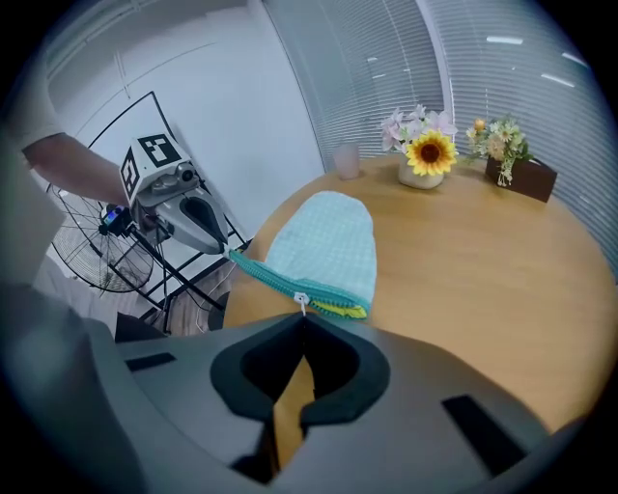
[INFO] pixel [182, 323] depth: 114 cm
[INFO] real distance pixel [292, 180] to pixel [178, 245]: 143 cm
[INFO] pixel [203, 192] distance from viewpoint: 20 cm
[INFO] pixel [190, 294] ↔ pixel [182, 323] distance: 38 cm
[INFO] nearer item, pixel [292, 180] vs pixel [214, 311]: Pixel [214, 311]
